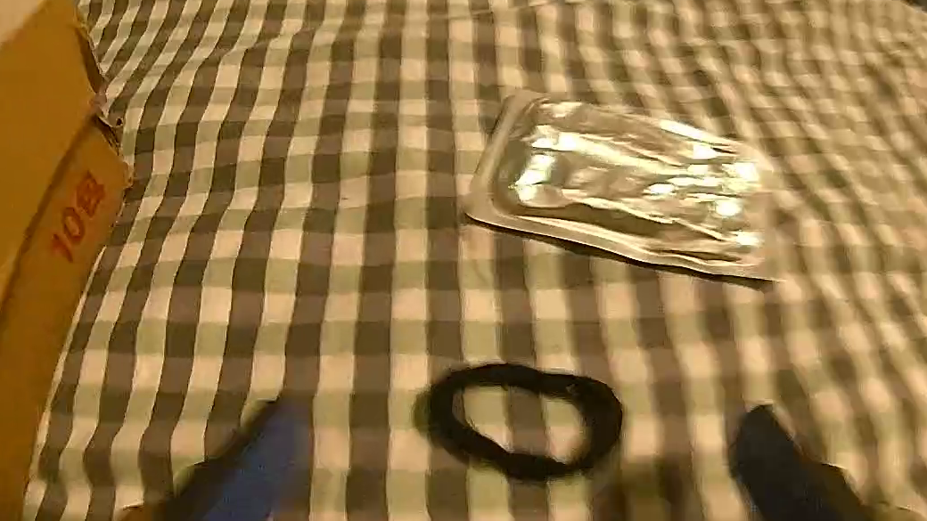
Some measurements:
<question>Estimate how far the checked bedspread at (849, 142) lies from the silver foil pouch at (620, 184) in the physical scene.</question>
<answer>About 0.118 meters, straight-line.</answer>
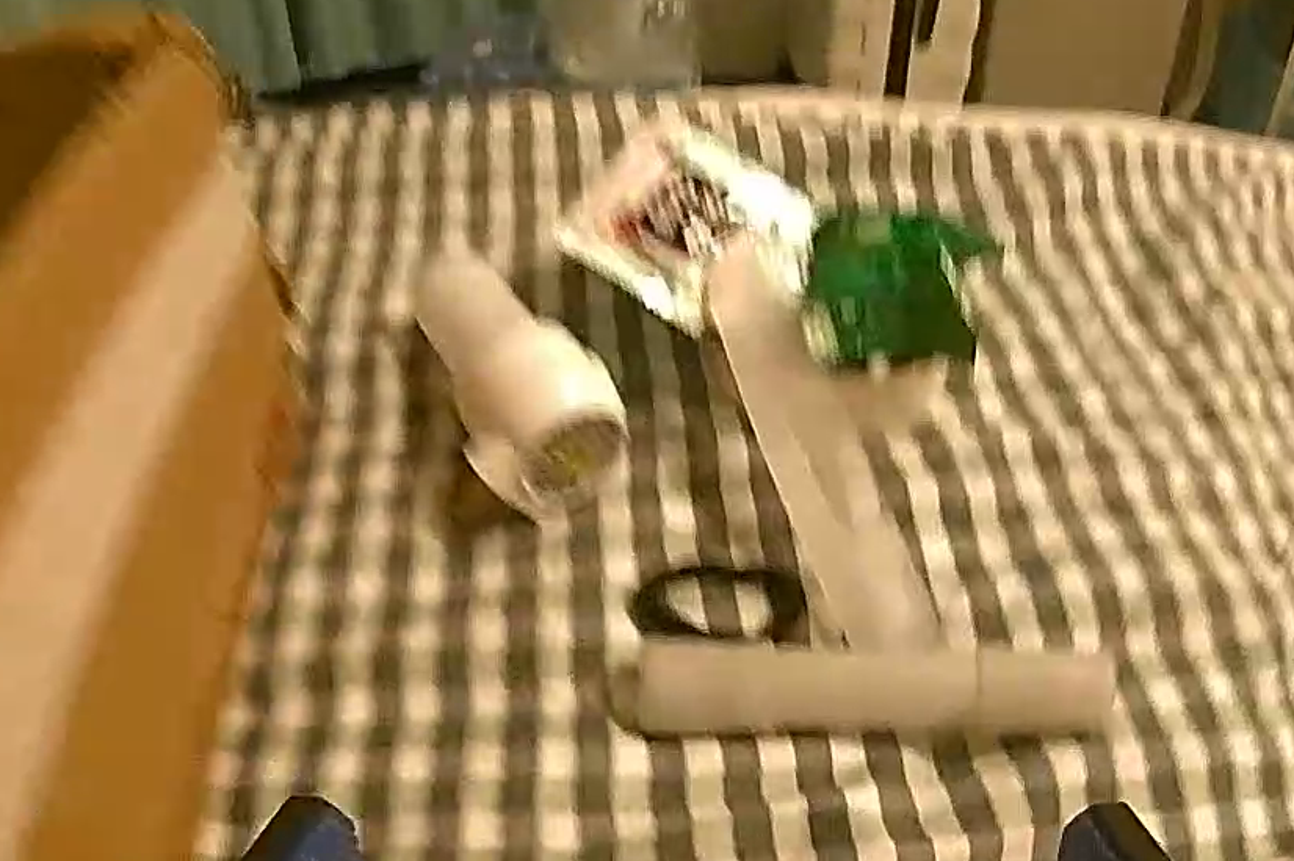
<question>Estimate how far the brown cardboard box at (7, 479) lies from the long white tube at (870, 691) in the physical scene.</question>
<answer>About 0.197 meters, straight-line.</answer>
